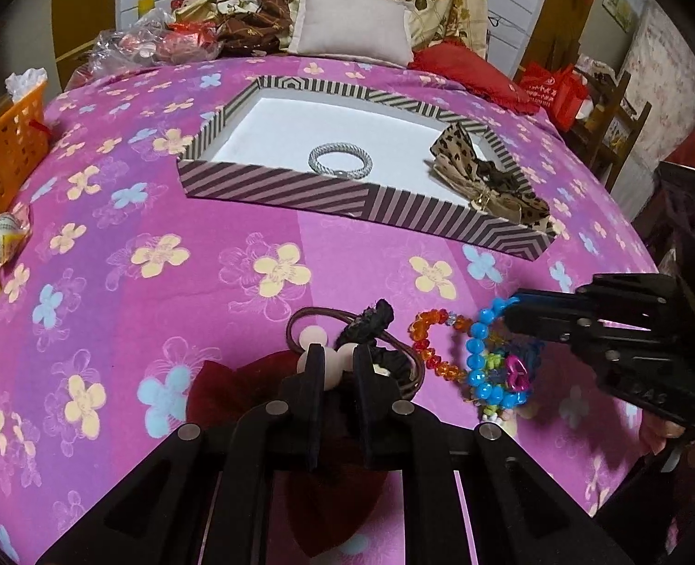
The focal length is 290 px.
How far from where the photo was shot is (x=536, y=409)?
0.509 ft

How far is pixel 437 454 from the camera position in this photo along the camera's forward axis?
6.0cm

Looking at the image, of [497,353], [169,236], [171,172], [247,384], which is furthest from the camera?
[171,172]

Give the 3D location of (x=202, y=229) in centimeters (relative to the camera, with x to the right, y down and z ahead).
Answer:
(-10.5, -3.9, 18.6)

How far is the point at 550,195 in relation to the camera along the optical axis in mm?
342

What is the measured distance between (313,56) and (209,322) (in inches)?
33.74

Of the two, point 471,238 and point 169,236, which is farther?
point 471,238

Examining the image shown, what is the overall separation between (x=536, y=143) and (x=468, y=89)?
0.831ft

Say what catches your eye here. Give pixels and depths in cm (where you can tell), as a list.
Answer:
- striped tray (293, 191): 19.4 cm
- silver bangle (340, 159)
- leopard-print bow (484, 173)
- orange bead bracelet (426, 340)
- orange basket (3, 145)
- wooden chair (613, 122)

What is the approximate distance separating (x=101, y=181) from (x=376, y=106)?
0.344m

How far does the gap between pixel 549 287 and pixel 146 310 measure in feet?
1.084

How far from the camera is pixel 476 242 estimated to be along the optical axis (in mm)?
226

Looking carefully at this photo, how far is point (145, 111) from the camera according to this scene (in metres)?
0.285

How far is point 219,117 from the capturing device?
0.722 feet

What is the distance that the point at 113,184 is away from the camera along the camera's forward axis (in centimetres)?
19.6

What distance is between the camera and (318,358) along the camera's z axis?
0.355 ft

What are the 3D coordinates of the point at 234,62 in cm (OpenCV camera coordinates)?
(-23.6, -47.6, 44.3)

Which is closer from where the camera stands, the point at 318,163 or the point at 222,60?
the point at 318,163
